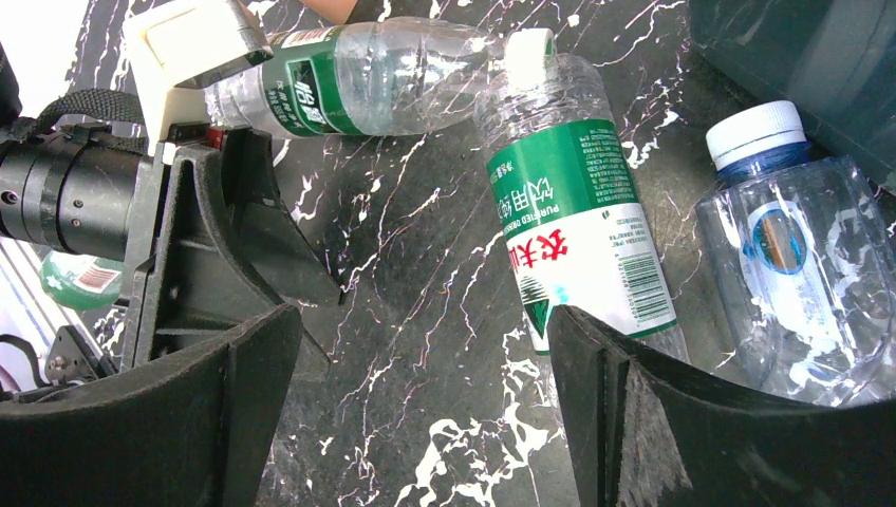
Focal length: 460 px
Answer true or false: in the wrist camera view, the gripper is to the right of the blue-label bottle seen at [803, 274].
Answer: false
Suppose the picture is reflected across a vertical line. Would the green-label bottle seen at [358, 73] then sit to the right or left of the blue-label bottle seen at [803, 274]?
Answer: right
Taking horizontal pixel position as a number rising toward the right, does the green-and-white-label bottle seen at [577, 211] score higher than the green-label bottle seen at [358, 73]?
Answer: yes
